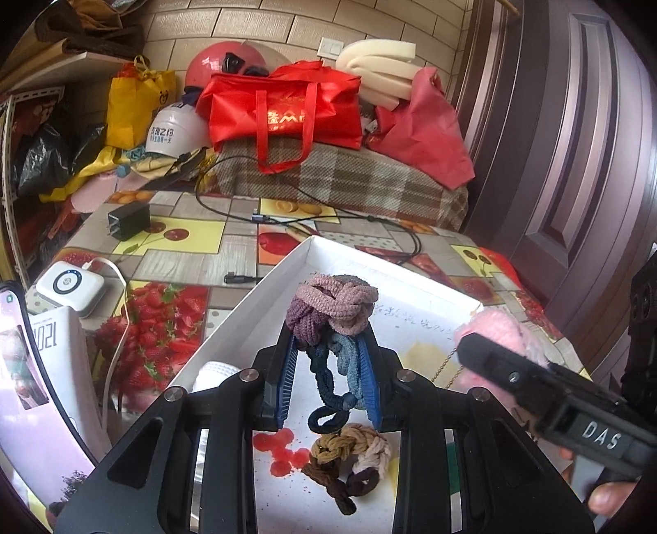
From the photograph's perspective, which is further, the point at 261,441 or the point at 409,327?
the point at 409,327

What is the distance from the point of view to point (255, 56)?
0.495 meters

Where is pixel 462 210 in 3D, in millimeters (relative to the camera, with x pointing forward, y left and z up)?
(676, -421, 181)

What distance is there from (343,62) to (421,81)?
0.701 ft

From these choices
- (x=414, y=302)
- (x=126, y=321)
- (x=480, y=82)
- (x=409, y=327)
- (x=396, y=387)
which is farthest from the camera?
(x=480, y=82)

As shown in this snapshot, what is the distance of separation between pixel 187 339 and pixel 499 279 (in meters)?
0.562

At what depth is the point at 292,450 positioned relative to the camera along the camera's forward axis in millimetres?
137

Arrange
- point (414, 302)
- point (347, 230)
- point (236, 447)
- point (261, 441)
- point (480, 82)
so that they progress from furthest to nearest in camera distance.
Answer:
point (480, 82), point (347, 230), point (414, 302), point (261, 441), point (236, 447)

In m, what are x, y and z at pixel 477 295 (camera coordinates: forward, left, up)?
(0.377, -0.263, -0.044)

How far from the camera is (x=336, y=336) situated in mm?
96

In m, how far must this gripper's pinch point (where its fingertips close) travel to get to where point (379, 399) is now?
0.066

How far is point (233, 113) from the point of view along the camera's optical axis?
0.450 meters

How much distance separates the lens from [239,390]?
6.6 centimetres

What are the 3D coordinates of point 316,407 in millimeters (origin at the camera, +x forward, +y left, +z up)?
(169, 6, -103)

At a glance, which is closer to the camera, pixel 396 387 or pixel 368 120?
pixel 396 387

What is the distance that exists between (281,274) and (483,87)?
89.8cm

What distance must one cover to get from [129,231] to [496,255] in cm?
98.5

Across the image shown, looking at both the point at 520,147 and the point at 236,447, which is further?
the point at 520,147

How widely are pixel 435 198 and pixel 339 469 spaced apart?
0.664 m

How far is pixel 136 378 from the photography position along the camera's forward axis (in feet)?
0.470

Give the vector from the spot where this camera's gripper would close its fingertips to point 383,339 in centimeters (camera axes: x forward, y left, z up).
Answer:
(11.5, -6.0, -3.6)

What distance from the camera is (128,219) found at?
0.270 m

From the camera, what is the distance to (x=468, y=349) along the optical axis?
4.02 inches

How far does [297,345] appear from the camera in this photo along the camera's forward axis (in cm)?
9.8

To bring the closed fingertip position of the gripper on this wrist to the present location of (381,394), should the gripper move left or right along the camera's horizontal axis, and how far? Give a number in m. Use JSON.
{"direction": "right", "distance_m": 0.017}

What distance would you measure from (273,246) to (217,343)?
208 mm

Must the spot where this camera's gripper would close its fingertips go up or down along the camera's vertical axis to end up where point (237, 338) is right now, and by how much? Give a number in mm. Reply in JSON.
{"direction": "down", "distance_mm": 20}
